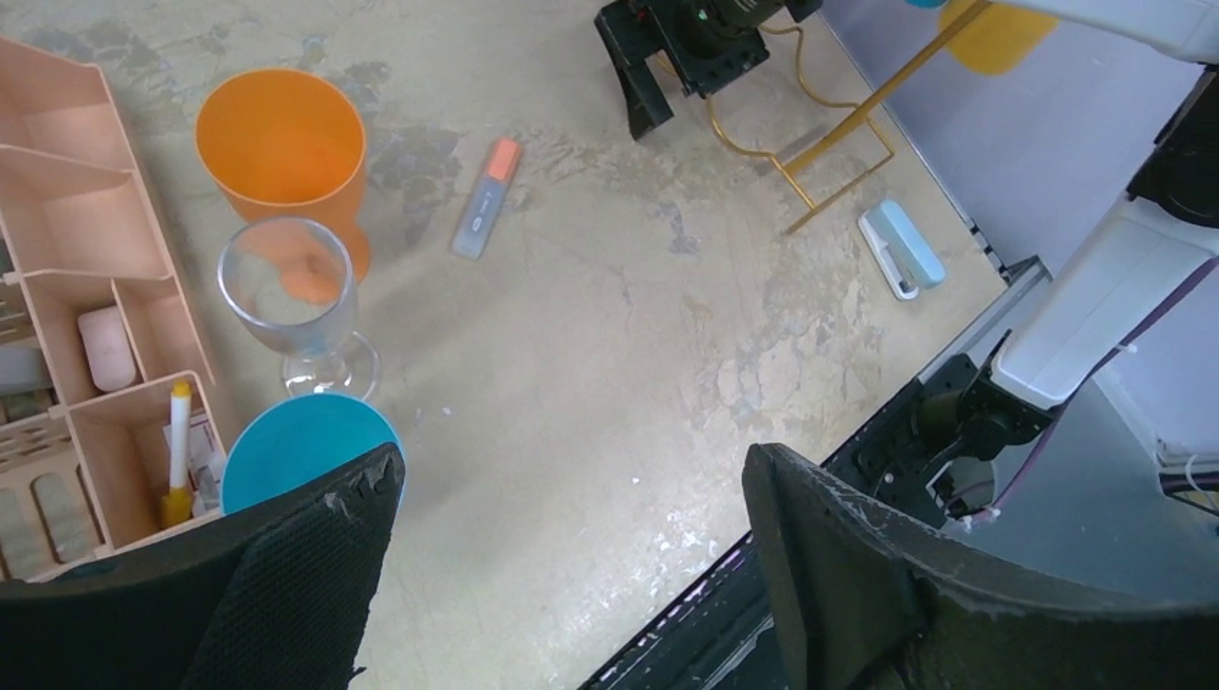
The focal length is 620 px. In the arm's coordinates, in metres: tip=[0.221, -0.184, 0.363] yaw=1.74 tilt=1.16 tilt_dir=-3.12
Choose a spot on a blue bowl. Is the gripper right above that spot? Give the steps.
Blue bowl: pixel (319, 430)
Where the gripper would land: (458, 517)
Gap right in the image ≈ -0.086 m
Gap up in the image ≈ 0.036 m
Image right, in the arm's axes = (cos(yaw), sin(yaw)) = (cos(1.74), sin(1.74)) = (-0.168, 0.986)
Image up, in the arm's axes = (-sin(yaw), cos(yaw)) = (-0.986, -0.168)
Move = gap right · image right + gap up · image up = -0.086 · (-0.168, 0.986) + 0.036 · (-0.986, -0.168) = (-0.021, -0.091) m
Goal = tip + move = (0.221, -0.184) + (-0.021, -0.091) = (0.200, -0.275) m
Distance to move = √((-0.021)² + (-0.091)²) = 0.093 m
Lined up (within 0.02 m)? 0.093 ≥ 0.02, so no
